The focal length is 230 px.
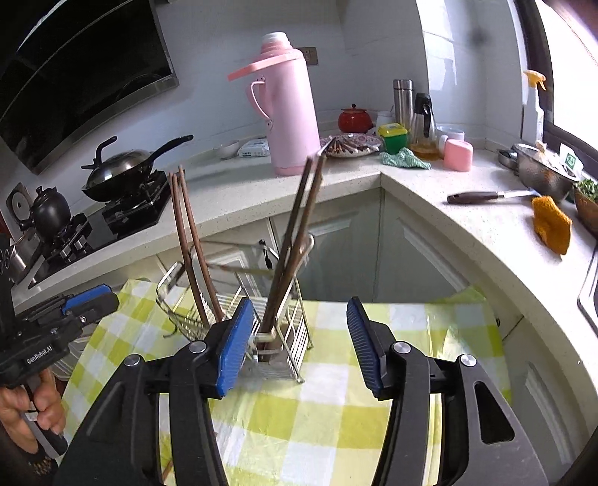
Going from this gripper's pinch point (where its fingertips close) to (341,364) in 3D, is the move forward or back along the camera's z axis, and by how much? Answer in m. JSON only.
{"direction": "forward", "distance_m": 0.151}

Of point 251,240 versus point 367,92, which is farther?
point 367,92

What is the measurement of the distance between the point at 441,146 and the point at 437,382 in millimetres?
634

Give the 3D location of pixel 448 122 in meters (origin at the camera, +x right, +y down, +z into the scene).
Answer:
(0.479, -0.402, 0.552)

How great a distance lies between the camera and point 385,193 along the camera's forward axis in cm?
54.7

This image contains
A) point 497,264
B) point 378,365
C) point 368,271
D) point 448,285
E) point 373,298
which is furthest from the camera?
point 373,298

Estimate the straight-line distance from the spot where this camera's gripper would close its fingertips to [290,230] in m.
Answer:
0.08

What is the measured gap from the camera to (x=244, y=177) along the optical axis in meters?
0.61

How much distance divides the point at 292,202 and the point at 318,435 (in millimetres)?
427

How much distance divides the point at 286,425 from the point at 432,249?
1.412 feet

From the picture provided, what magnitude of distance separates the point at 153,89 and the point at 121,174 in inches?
15.82

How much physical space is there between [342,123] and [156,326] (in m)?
0.91

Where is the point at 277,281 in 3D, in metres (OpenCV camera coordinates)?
(-0.021, 0.032, 0.216)

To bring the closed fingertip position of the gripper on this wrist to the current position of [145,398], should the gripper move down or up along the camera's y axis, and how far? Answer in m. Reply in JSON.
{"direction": "down", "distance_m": 0.016}

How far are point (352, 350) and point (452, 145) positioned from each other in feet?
1.76

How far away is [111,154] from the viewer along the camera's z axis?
73.4 centimetres

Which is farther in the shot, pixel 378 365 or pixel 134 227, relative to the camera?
pixel 134 227

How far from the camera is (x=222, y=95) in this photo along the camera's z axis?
775mm

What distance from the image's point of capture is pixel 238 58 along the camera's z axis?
691 millimetres

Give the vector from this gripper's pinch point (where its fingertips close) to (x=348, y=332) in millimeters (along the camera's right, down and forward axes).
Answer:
(69, 89, 189)

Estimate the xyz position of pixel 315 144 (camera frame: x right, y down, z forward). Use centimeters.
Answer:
(3.7, -25.3, 53.1)

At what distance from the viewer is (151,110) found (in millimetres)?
703

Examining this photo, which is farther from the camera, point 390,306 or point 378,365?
point 390,306

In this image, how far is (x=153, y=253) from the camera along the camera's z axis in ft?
1.49

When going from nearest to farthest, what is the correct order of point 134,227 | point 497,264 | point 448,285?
point 497,264, point 448,285, point 134,227

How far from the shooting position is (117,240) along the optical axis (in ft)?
1.56

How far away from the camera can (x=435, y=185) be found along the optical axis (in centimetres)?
42.1
